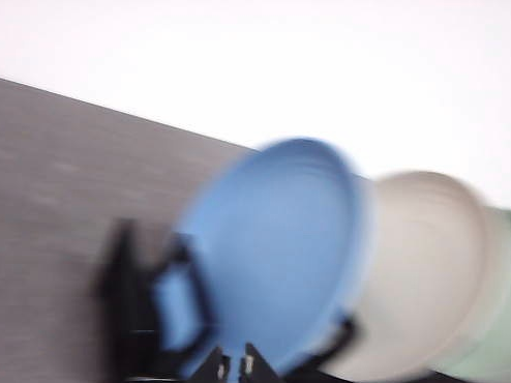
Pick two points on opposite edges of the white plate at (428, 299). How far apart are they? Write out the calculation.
True size ≈ 19.2 cm
Edge pixels: (395, 382), (455, 180)
Apparent size = √((455 − 395)² + (382 − 180)²) = 211 px
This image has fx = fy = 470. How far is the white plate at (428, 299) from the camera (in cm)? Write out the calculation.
Depth = focal length × true size ÷ apparent size = 470 × 19.2 ÷ 211 = 42.8 cm
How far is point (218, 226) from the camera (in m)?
0.426
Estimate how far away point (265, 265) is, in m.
0.398
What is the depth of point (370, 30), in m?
0.720
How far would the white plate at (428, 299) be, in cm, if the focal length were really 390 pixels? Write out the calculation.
Depth = focal length × true size ÷ apparent size = 390 × 19.2 ÷ 211 = 35.5 cm
